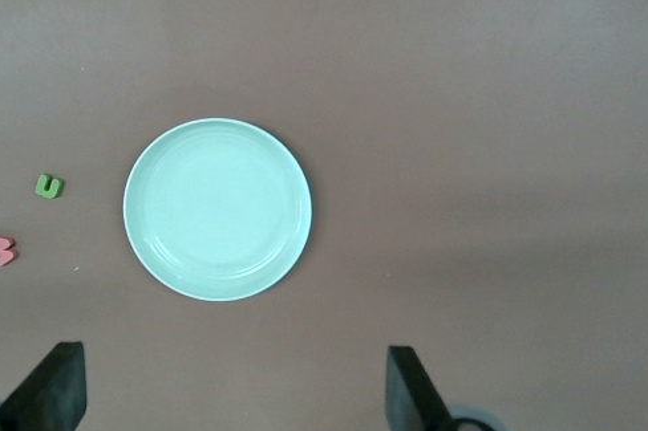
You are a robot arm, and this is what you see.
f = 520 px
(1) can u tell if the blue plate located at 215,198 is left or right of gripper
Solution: left
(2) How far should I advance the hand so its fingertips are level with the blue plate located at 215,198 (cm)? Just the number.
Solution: 39.8
